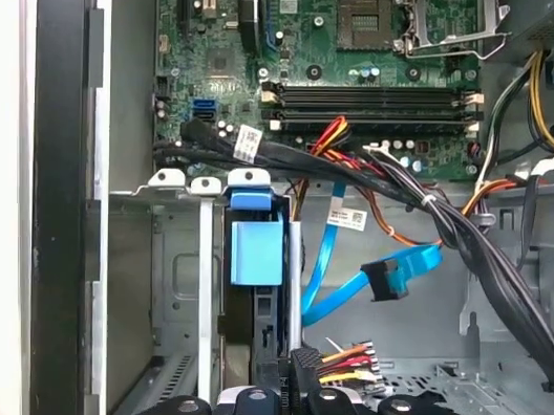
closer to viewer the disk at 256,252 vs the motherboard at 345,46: disk
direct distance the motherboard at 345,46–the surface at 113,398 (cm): 27.9
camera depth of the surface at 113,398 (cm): 21.5
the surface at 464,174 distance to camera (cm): 31.7
